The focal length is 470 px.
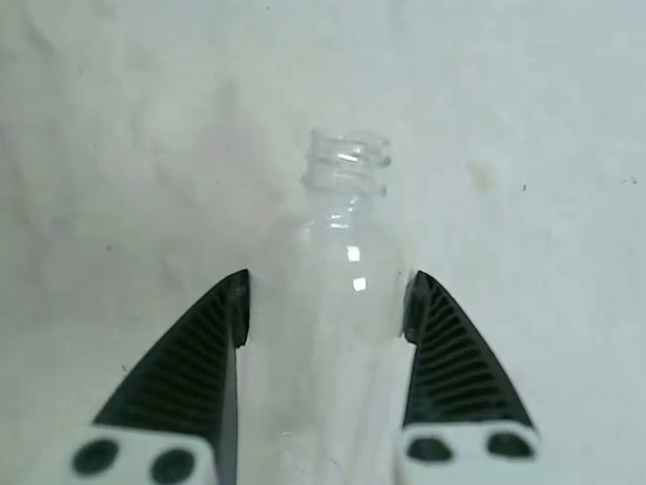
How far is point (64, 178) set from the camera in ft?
0.54

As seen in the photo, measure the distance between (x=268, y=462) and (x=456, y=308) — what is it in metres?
0.09

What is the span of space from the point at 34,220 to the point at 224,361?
0.10 meters

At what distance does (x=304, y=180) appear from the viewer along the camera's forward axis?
0.17 m

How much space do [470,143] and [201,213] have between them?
101 millimetres

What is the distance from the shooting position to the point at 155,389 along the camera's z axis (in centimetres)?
9.2

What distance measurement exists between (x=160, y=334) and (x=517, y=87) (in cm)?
15.7

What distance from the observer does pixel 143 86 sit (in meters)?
0.17

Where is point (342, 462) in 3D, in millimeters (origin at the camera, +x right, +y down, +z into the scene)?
(7, 75, 163)

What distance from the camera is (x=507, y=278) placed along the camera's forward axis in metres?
0.17

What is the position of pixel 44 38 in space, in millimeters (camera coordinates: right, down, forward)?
(-96, -71, 166)

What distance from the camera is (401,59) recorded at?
0.17 meters

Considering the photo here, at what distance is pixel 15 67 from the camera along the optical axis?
0.17 metres

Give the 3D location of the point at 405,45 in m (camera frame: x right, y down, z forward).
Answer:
(0.030, -0.072, 0.173)

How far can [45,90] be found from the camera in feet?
0.54

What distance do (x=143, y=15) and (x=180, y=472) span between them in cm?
15.5

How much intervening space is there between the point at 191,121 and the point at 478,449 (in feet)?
0.46

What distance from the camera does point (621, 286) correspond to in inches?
7.00
